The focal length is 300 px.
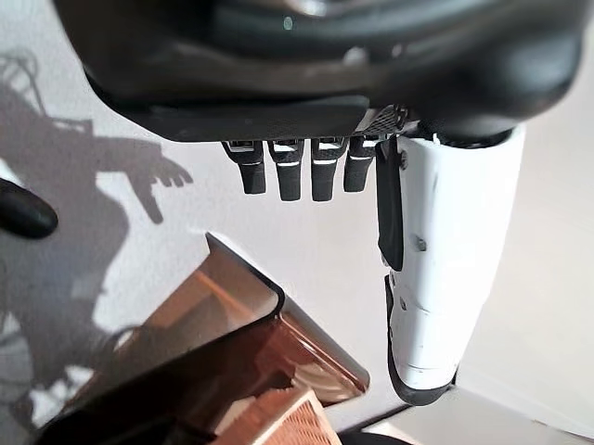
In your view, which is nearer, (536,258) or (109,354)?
(109,354)

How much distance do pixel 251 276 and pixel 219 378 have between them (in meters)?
0.133

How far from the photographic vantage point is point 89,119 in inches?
17.45

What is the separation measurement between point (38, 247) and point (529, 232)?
129.4cm

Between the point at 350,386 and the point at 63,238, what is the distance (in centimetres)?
48.0

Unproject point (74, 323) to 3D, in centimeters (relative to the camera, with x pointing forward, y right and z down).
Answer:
(46.7, -36.2, 16.3)

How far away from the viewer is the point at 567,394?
1.079 metres

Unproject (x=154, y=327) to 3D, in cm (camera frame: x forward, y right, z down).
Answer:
(55.0, -27.9, 20.0)

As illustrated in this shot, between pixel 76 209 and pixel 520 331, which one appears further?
pixel 520 331

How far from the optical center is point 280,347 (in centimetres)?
36.1

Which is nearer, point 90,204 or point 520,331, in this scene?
point 90,204

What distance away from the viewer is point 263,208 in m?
0.676

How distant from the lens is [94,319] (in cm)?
48.4

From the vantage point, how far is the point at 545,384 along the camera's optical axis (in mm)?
1125

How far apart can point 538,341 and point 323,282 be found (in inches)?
35.41

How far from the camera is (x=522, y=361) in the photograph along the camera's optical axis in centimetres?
116.8

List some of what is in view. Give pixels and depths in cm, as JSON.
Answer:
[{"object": "brown stand", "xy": [233, 362], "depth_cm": 37.0}]

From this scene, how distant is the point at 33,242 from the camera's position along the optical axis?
42.1cm
